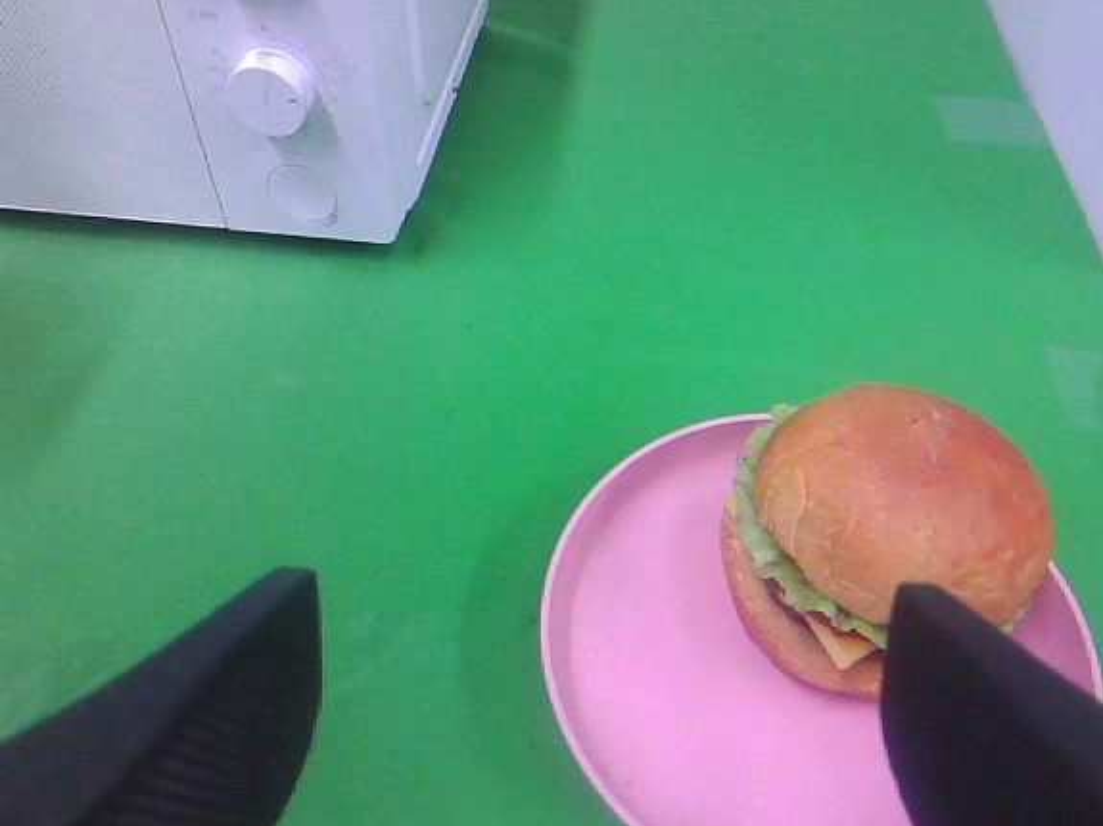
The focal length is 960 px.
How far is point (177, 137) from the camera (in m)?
0.47
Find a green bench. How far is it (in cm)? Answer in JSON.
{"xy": [768, 217], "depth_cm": 56.9}
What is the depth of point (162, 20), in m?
0.43
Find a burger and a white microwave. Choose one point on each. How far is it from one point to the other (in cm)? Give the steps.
Burger: pixel (885, 529), depth ≈ 31.1 cm
White microwave: pixel (231, 104), depth ≈ 44.0 cm
Gap across the image ≈ 31.6 cm
Depth gap = 44.0 - 31.1 = 12.9 cm
Straight-line distance = √(gap across the image² + depth gap²) = √(31.6² + 12.9²) = 34.1 cm
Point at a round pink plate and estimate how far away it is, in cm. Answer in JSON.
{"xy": [653, 708], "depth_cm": 36.5}
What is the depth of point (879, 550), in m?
0.31
